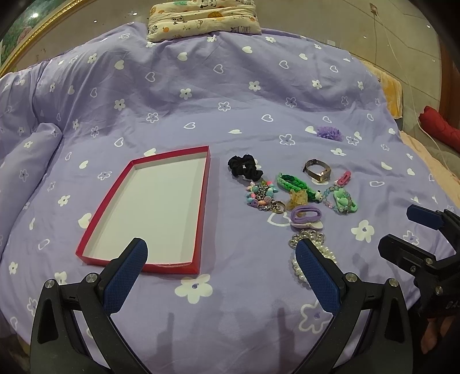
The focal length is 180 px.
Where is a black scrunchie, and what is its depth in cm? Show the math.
Position in the image: (237, 162)
Endpoints: (234, 176), (255, 162)
Apparent size = √((255 - 234)² + (176 - 162)²) = 25 px
True size ≈ 5.1 cm
Distance = focal length × true size / apparent size = 180 × 5.1 / 25 = 36.7 cm
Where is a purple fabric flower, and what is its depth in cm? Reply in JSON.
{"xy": [331, 133], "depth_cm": 41.2}
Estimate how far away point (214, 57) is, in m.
0.512
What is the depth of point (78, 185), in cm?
37.3
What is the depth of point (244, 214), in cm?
26.9
